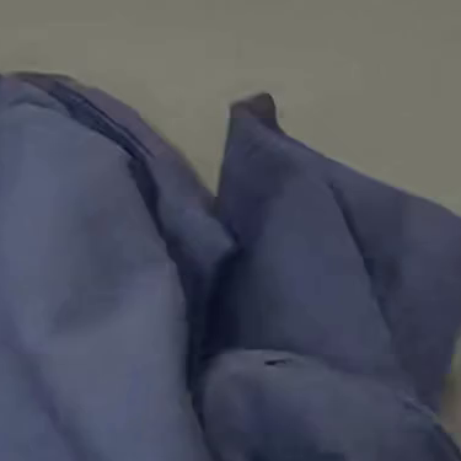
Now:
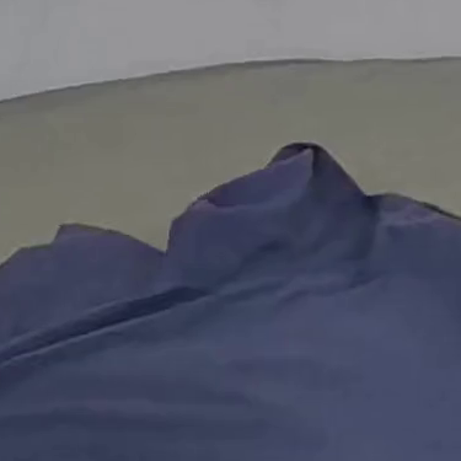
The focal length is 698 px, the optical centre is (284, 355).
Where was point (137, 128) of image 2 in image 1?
out of view
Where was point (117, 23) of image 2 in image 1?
out of view
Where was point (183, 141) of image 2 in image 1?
out of view
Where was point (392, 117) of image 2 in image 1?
out of view
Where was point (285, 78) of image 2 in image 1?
out of view
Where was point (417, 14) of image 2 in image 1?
out of view
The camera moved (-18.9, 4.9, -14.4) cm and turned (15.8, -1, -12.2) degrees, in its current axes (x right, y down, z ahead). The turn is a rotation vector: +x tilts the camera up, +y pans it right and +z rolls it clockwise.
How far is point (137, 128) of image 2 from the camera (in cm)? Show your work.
Match in image 1: out of view, so can't triangulate
Depth: about 80.0 cm
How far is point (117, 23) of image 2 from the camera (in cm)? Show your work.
Match in image 1: out of view, so can't triangulate
Depth: about 102.5 cm
